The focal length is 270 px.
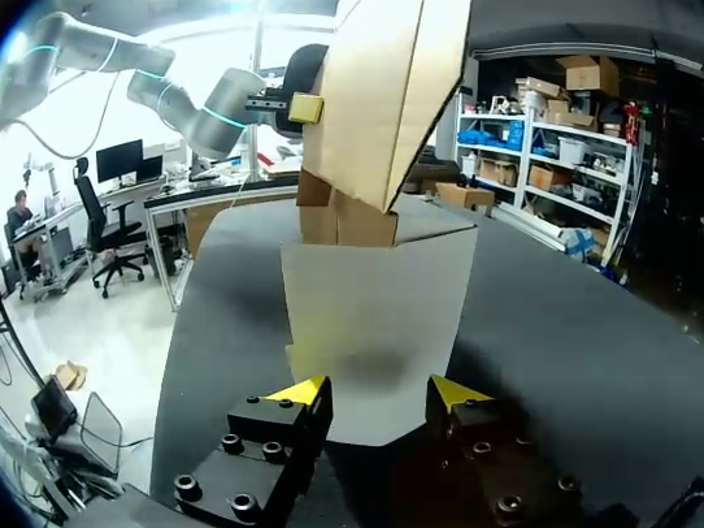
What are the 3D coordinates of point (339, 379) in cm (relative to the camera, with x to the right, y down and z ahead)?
(-0.6, 5.4, 12.1)

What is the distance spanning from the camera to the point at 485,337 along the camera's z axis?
0.247 m

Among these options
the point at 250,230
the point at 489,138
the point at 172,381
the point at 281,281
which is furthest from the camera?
the point at 489,138

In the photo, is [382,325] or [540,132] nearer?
[382,325]

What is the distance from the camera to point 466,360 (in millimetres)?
218

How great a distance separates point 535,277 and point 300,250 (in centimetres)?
42.0

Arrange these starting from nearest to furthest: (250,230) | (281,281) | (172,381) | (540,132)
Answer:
(172,381), (281,281), (250,230), (540,132)

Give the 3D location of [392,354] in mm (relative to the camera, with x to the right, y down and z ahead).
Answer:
(18, 40, 116)

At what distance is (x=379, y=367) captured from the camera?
0.388ft

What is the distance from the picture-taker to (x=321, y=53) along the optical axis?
0.235 m

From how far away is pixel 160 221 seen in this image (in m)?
2.249

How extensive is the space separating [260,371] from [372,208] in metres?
0.159

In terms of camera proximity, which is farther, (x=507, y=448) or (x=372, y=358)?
(x=372, y=358)

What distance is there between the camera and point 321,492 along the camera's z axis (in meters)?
0.117

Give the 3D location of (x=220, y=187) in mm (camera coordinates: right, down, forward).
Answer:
(-670, -383, 1230)

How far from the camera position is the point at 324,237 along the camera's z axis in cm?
32.9

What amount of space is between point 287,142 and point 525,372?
3.173 meters

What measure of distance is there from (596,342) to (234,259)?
0.520m

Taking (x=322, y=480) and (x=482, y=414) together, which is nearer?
(x=482, y=414)

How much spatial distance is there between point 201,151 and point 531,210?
289.2 centimetres

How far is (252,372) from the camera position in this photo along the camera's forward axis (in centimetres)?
20.4

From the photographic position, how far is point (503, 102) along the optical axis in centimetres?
251.5

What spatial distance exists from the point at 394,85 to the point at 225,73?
45.5 cm
